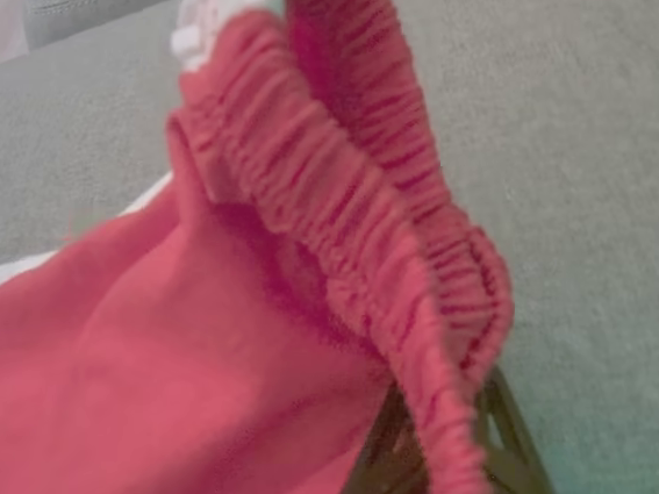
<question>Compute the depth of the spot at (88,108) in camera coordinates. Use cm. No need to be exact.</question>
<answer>30 centimeters</answer>
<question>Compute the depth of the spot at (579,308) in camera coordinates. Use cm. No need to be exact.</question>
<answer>15 centimeters</answer>
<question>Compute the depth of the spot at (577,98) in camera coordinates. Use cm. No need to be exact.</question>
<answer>20 centimeters</answer>
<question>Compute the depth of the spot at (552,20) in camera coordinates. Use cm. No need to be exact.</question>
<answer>22 centimeters</answer>
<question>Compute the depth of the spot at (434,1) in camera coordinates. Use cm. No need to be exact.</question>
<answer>26 centimeters</answer>
